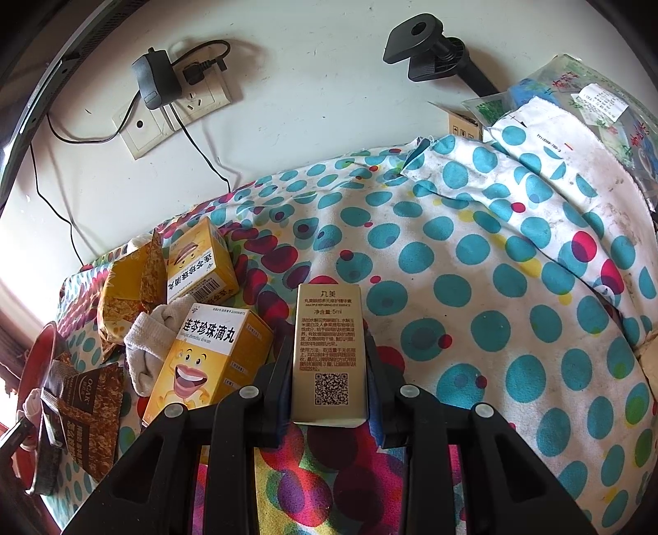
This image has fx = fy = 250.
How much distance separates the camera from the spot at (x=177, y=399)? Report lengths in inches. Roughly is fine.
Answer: 4 inches
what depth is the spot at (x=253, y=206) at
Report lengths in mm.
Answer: 249 millimetres
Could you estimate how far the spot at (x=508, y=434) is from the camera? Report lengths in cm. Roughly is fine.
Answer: 5 centimetres
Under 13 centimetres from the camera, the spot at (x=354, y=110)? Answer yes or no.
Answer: no
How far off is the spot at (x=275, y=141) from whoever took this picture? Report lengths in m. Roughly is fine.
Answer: 0.28 metres
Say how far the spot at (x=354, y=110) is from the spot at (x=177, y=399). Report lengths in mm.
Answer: 326 millimetres
